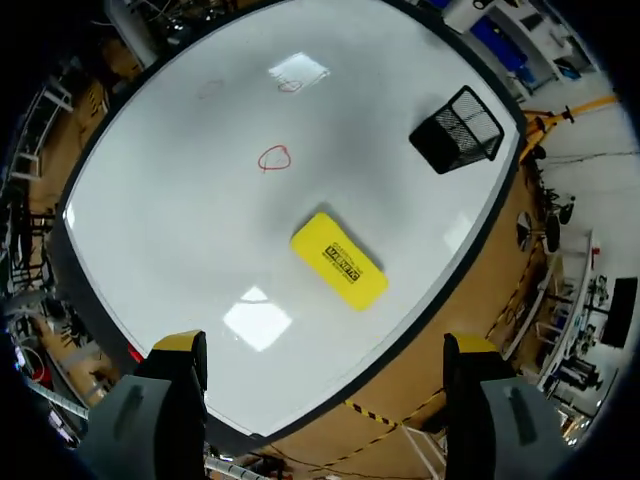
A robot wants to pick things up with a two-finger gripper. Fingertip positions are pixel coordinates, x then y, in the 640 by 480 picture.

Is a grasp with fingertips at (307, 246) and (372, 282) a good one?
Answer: No

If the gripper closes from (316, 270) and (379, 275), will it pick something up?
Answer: No

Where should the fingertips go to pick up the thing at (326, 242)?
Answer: [[316, 284], [360, 240]]

